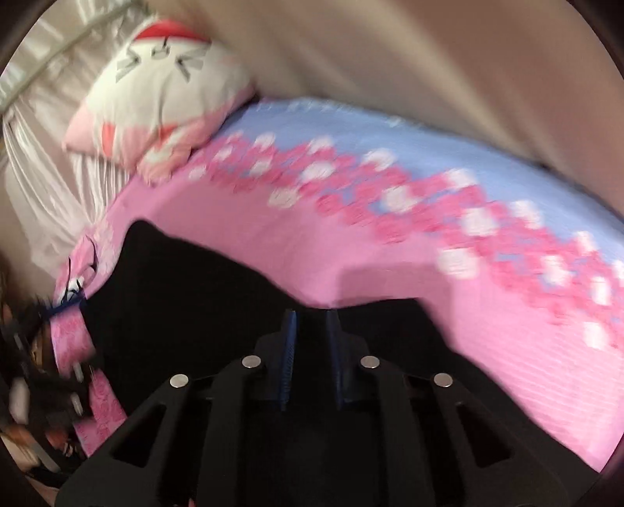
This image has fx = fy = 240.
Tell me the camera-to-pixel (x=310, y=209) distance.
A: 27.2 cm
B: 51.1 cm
A
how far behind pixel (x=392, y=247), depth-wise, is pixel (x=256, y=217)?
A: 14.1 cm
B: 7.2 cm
B
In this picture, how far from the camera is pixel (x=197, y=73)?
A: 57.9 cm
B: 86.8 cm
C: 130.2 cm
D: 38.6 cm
D
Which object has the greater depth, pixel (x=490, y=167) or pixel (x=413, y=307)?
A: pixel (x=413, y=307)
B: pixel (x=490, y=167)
B
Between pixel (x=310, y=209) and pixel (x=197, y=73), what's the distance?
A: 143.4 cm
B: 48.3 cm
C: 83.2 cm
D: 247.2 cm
B
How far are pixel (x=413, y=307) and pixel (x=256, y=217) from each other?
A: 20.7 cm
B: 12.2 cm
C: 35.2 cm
A
